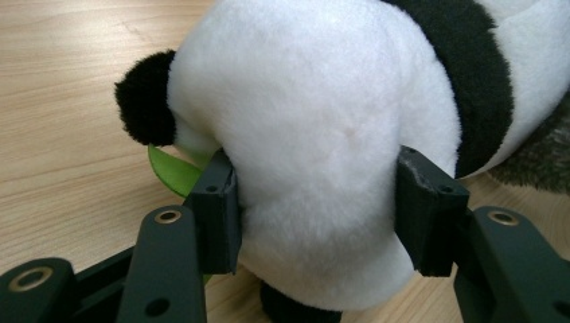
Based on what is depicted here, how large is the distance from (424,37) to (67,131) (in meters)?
0.18

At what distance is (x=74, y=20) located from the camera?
0.681 feet

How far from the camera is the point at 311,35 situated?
0.283 feet

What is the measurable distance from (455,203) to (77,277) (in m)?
0.09

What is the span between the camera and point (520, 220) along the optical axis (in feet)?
0.21

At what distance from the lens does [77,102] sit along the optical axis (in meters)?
0.17

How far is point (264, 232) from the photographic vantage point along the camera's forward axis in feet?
0.31

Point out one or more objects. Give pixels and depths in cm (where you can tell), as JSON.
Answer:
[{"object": "black ear", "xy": [144, 97], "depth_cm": 11.4}, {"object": "black band", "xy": [481, 74]}]

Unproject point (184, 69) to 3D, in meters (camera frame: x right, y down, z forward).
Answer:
(-0.029, -0.027, 0.085)

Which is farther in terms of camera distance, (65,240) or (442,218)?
(65,240)

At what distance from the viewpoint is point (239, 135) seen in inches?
3.20

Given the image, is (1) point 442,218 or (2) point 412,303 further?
(2) point 412,303

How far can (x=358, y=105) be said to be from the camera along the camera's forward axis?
8.9 cm

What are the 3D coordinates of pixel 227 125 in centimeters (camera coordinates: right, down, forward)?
(-1.6, -1.0, 8.2)

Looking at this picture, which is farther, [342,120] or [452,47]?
[452,47]

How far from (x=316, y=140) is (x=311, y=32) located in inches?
1.26

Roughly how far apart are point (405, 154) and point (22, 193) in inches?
6.52

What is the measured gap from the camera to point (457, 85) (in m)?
0.12
